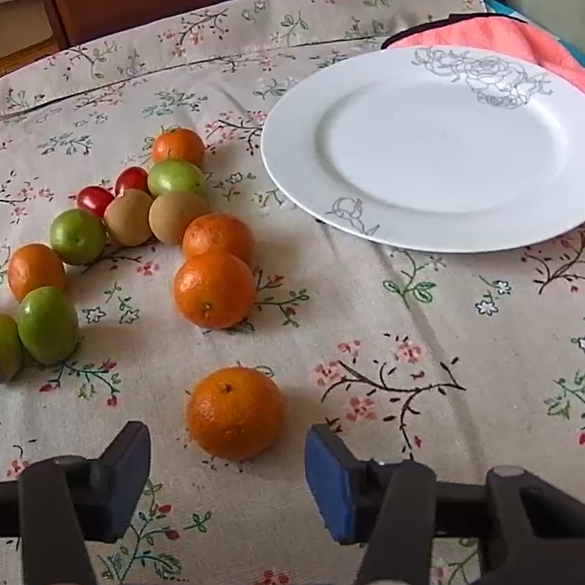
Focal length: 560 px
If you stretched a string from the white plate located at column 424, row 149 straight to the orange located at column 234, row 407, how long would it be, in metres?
0.192
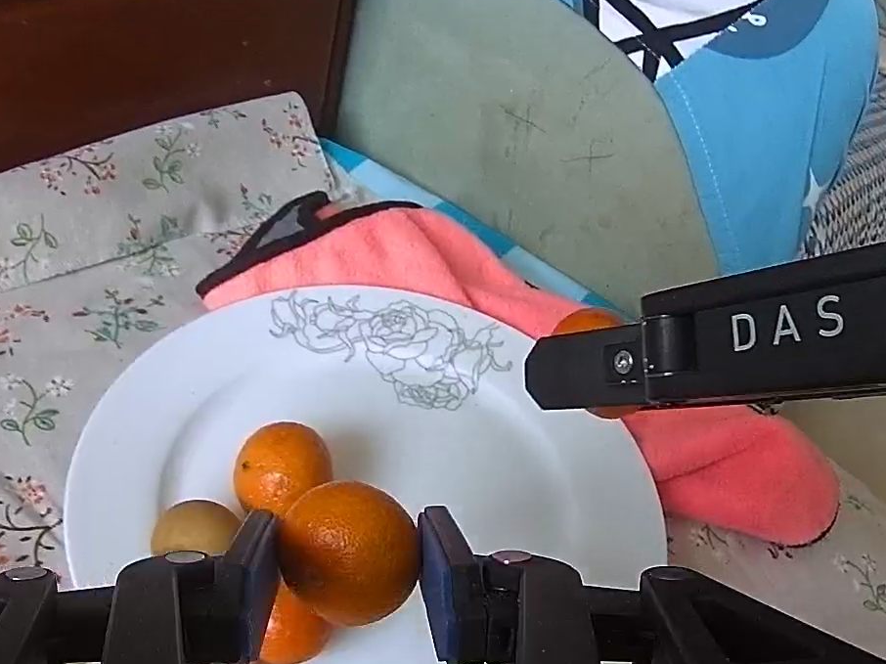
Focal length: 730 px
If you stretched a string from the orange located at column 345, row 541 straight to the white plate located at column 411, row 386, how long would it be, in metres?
0.159
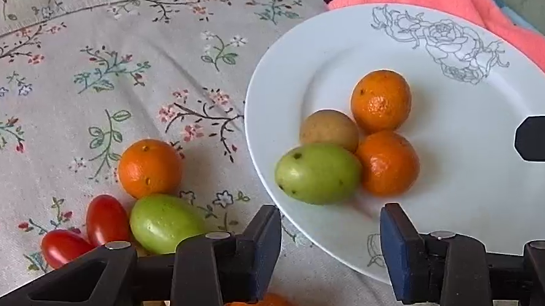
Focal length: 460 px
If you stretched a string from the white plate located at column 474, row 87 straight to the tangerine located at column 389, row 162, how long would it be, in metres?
0.112
